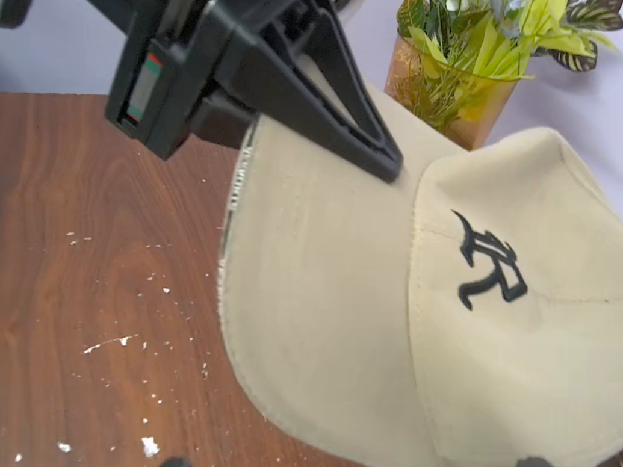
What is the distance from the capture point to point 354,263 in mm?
160

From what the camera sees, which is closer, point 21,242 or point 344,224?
point 344,224

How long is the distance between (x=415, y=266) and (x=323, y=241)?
0.047m

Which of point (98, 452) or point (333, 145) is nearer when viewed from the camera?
point (333, 145)

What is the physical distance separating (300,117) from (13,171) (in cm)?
42.1

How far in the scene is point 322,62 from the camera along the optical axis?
0.183 meters

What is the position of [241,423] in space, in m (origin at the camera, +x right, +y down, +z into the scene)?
(-0.050, 0.131, 0.297)

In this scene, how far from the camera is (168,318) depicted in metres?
0.351

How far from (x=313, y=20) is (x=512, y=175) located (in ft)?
0.438

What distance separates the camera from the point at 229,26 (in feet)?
0.428

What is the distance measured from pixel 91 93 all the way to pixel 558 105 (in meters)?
0.670

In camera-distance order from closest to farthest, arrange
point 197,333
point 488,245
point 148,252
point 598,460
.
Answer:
point 598,460, point 488,245, point 197,333, point 148,252

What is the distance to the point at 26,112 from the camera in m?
0.531

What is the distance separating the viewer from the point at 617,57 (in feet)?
1.634

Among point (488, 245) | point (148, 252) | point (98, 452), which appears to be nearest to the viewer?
point (488, 245)

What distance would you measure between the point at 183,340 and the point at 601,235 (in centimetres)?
30.3

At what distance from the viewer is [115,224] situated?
16.44 inches

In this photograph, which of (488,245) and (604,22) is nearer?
(488,245)

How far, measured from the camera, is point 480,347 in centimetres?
16.6

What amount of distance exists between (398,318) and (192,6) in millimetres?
128

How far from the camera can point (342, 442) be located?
0.151m

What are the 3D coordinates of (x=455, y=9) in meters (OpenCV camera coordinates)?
(0.162, -0.232, 0.449)

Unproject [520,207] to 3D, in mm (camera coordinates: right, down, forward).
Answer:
(119, -14, 222)
